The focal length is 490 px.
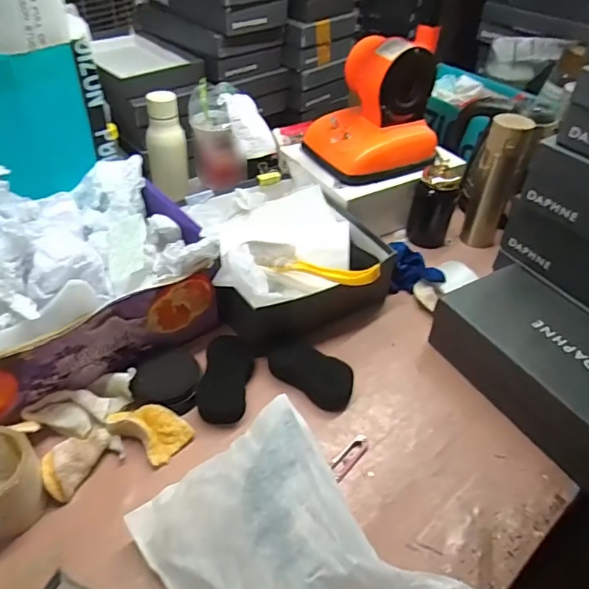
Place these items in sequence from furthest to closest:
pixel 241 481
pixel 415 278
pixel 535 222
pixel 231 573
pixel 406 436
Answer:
pixel 415 278 > pixel 535 222 > pixel 406 436 > pixel 241 481 > pixel 231 573

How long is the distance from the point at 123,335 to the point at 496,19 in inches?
48.26

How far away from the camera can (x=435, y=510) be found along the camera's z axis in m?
0.564

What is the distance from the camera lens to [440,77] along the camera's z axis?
1.238 m

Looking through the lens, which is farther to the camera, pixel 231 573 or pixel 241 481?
pixel 241 481

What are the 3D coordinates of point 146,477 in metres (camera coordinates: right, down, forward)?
(-0.174, 0.215, 0.581)

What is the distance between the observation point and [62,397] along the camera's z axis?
0.619 metres

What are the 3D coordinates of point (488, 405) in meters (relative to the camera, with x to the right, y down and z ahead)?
(0.265, 0.152, 0.676)

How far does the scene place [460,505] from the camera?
0.568 metres

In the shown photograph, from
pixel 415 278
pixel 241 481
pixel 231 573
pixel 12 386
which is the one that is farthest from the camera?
pixel 415 278

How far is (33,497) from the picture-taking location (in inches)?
20.87

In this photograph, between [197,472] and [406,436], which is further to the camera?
[406,436]

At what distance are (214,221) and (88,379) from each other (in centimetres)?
34.6

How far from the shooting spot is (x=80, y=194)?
0.745m

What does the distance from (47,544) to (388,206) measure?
0.739m

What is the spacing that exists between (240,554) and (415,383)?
34.5cm

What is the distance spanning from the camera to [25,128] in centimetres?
69.8

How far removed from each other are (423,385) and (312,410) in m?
0.166

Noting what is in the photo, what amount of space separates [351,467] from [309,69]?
0.864 m

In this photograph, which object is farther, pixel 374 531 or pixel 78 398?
pixel 78 398

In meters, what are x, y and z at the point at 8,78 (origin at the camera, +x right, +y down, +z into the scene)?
(-0.380, -0.288, 0.657)

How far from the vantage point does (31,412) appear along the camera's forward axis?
23.34 inches

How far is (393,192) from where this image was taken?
0.910m
